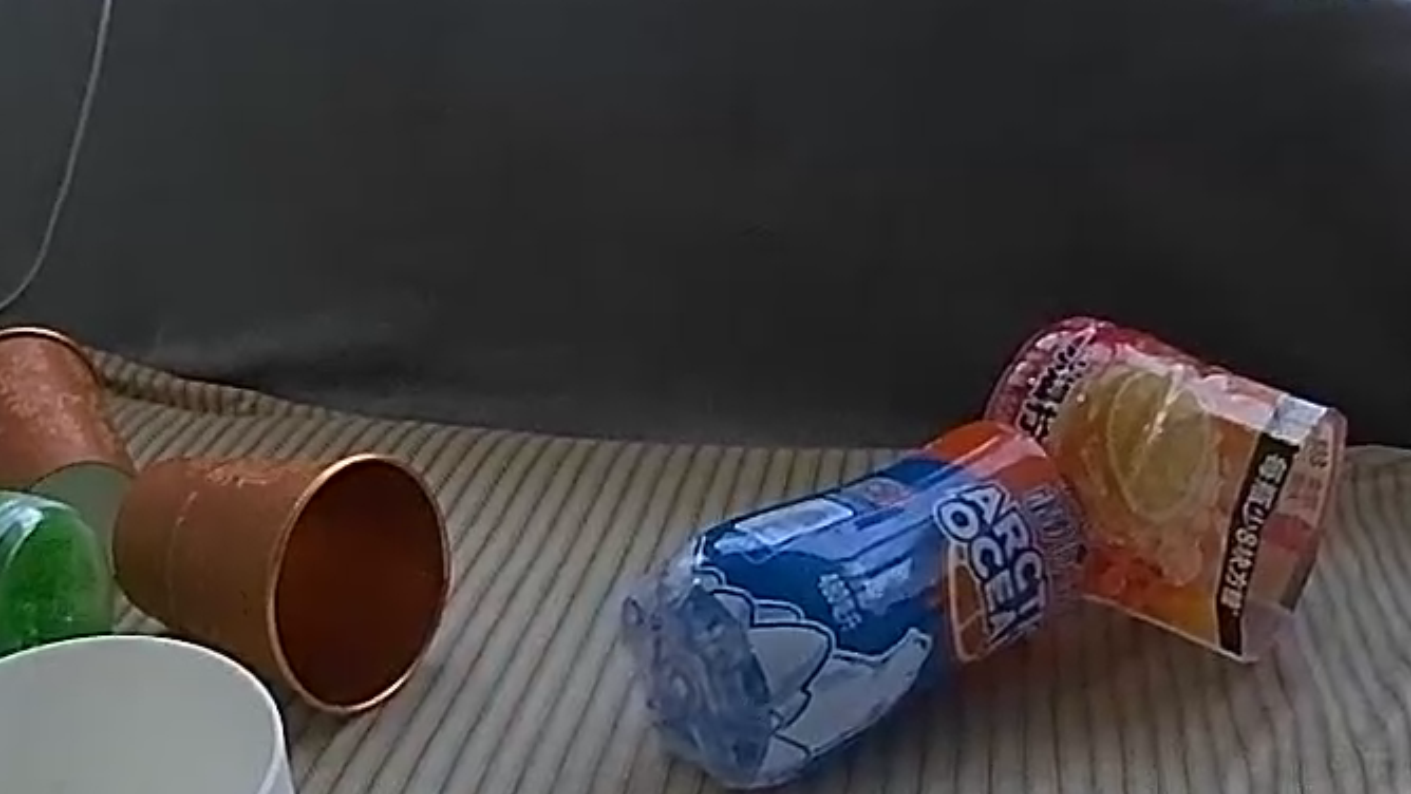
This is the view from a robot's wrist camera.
Scanning upward from the bottom edge of the image, which of the orange bottle located at (1177, 486) or the grey backrest located at (712, 159) do you hit first?

the orange bottle

To centre the orange bottle located at (1177, 486), which direction would be counterproductive to pan, left or right?

left

To have a horizontal scan of the image reach the grey backrest located at (712, 159) only after the orange bottle located at (1177, 486), should it begin at the left or right edge?

right

If a background remover erased everything farther away than the nearer of the blue bottle located at (818, 624) and the grey backrest located at (712, 159), would the blue bottle located at (818, 624) survive?

yes

If the image is covered over from the top downward, is the orange bottle located at (1177, 486) hidden before the blue bottle located at (818, 624)?

yes

